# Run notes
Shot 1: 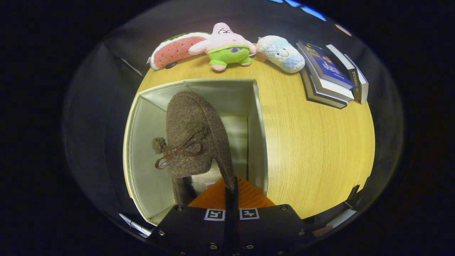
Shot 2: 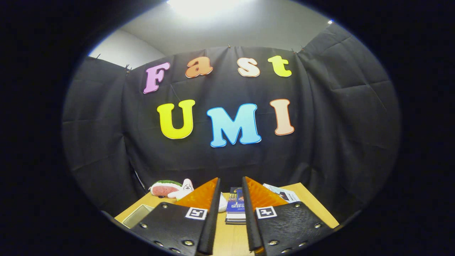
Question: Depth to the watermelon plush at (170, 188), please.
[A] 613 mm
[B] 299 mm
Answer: A

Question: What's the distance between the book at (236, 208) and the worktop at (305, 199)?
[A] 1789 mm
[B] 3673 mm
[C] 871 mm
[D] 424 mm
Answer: D

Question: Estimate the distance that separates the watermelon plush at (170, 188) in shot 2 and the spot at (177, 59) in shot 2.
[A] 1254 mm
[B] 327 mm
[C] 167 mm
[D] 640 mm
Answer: A

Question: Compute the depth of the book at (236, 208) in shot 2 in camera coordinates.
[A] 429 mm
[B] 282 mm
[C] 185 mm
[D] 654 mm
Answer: A

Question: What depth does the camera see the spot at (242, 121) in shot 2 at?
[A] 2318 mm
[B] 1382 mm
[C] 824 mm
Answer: C

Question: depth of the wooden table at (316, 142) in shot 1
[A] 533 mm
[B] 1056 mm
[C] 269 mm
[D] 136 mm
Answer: C

